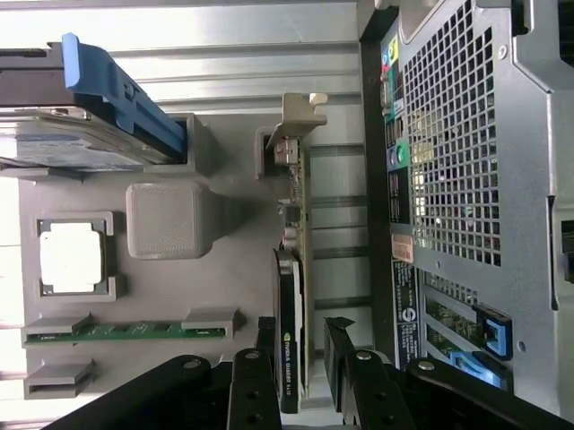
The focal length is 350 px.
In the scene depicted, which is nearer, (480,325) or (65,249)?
(480,325)

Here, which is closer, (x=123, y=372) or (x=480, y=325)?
(x=480, y=325)

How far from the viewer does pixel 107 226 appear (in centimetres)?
25.3

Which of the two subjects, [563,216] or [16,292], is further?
[16,292]

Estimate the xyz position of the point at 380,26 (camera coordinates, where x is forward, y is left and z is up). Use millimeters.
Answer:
(233, -63, 129)

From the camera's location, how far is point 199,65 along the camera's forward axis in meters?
0.271

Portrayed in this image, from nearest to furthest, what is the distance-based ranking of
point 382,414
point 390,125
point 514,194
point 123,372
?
point 382,414 < point 514,194 < point 390,125 < point 123,372

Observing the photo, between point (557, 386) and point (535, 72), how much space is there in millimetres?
100

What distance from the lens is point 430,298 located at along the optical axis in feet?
0.793

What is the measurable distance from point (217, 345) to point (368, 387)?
7.95 inches

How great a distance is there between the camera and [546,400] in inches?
4.44

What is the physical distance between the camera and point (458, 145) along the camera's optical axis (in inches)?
6.30

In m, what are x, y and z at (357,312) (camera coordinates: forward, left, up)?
(0.278, -0.056, -0.074)

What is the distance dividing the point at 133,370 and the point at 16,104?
0.218 m

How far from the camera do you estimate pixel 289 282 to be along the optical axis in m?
0.192

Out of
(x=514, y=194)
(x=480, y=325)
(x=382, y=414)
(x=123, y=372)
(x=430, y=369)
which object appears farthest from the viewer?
(x=123, y=372)

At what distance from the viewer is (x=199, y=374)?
94 mm

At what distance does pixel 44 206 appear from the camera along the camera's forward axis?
261 mm

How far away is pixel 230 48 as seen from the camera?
0.888 ft

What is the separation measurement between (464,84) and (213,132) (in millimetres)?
174

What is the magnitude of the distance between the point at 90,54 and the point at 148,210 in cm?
5.3

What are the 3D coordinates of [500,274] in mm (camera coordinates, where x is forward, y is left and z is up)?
(133, -82, -21)

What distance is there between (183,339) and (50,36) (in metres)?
0.250
